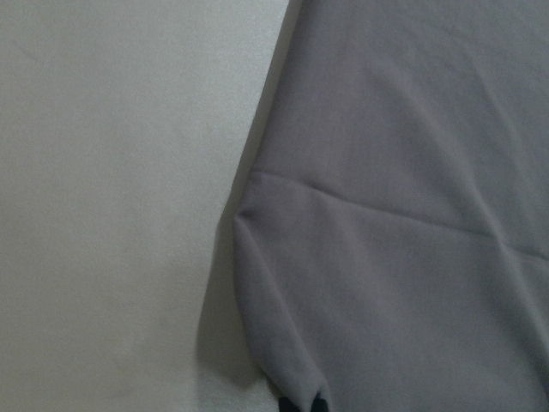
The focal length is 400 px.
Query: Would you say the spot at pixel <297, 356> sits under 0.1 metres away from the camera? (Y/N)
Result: N
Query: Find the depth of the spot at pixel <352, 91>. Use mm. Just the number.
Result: 208
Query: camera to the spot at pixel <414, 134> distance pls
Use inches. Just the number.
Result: 8.8
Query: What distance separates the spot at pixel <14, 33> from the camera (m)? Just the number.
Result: 0.142
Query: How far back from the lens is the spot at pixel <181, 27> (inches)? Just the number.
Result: 6.7
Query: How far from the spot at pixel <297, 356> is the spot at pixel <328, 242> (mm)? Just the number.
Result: 55
